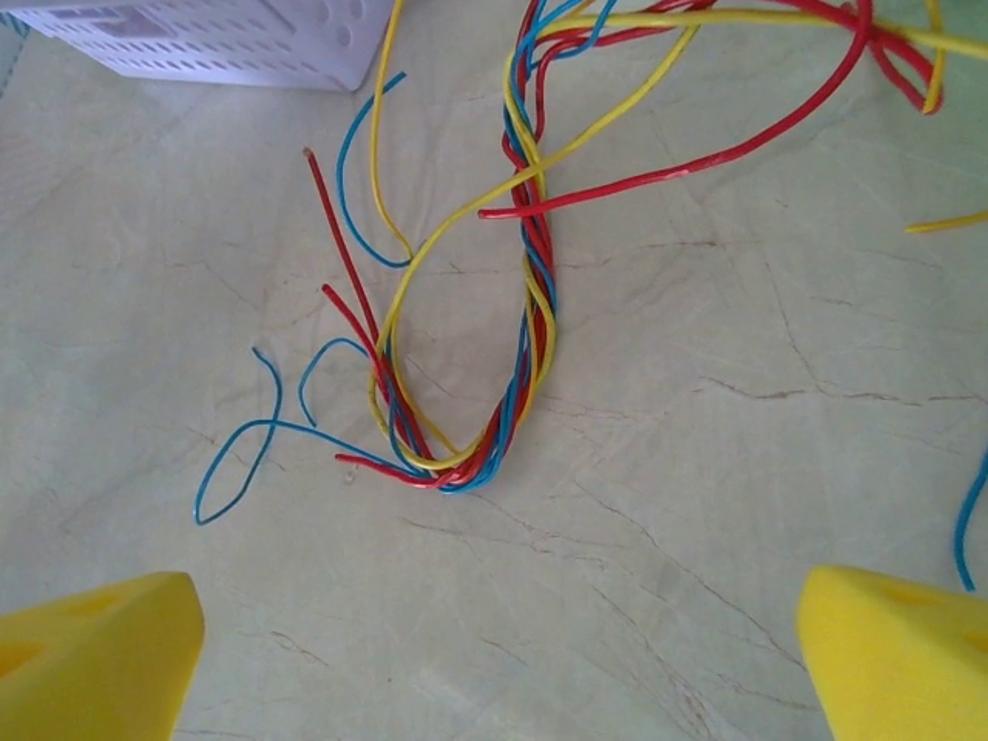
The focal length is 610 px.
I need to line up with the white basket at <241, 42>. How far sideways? left by 11.7cm
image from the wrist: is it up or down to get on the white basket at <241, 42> up
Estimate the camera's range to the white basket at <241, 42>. 28.0cm
